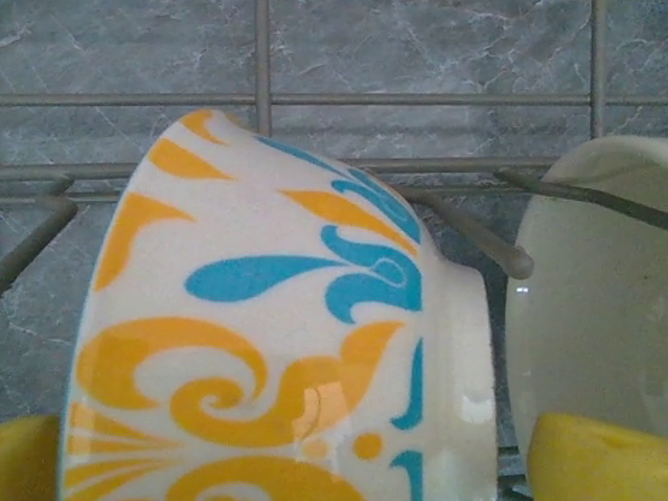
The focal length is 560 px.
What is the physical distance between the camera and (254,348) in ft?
0.244

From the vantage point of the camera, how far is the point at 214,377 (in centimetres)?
7.2

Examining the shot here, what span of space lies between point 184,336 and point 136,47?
152 mm

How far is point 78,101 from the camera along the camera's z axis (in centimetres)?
17.5

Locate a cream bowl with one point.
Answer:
(640, 309)

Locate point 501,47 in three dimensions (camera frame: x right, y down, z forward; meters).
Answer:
(0.064, -0.078, 0.214)

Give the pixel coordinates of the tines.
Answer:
(16, 268)

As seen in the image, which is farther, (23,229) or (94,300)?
(23,229)

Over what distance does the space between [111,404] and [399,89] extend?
6.64 inches

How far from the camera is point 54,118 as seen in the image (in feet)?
0.610

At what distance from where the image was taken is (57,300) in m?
0.190

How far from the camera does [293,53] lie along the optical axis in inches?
7.86

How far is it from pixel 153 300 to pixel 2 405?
0.155m

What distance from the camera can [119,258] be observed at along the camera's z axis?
0.247 ft

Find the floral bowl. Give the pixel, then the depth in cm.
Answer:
(263, 379), 7.4 cm

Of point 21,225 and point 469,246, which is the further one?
point 469,246

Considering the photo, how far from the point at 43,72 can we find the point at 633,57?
0.224 metres

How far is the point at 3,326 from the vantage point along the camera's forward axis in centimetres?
18.7

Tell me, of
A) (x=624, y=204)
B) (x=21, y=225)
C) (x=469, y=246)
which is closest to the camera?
(x=624, y=204)

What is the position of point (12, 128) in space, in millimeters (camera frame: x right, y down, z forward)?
(-112, -43, 183)
